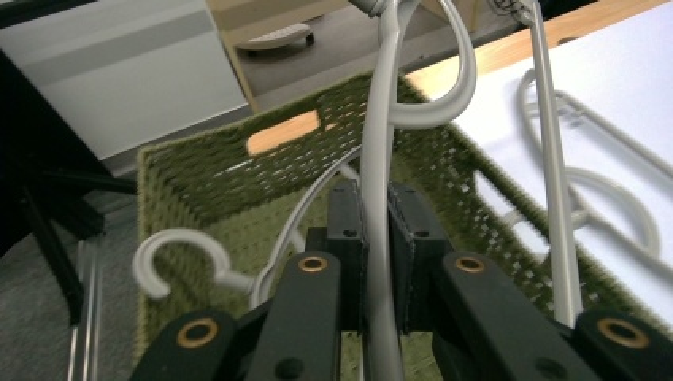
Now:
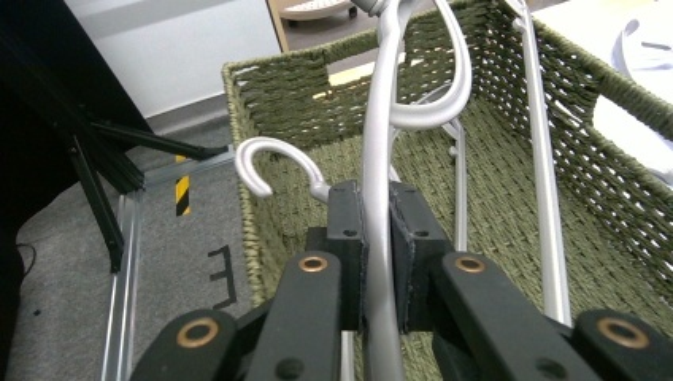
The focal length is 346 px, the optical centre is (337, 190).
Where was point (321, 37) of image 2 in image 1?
[280, 65]
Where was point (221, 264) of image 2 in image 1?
hidden
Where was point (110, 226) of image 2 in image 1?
[67, 275]
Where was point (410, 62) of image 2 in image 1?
[325, 127]
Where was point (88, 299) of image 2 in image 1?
[45, 356]
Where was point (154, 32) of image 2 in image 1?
[106, 75]
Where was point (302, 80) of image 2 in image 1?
[221, 153]
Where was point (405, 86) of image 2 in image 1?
[324, 147]
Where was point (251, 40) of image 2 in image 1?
[208, 77]
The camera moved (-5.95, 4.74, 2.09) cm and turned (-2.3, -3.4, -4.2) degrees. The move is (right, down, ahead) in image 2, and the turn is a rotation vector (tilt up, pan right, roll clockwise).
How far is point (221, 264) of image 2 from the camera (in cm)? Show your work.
In image 1: hidden, so can't triangulate
Estimated depth ≈ 103.3 cm
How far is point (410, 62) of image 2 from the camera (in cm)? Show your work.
In image 1: (325, 127)
Lens distortion: small
Without the rotation = (325, 127) rotated by (2.3, 3.4, 4.2) degrees = (351, 113)
Shift in x = 351 - 410 = -59 px
Pixels from centre = 351 - 337 = 14 px
Depth = (focal length × move right - pixels from centre × move ahead) / shift = (346 × (-5.95) - 14 × 2.09) / (-59) = (-2058.7 - 29.26) / (-59) = -2087.96 / (-59) = 35.4 cm
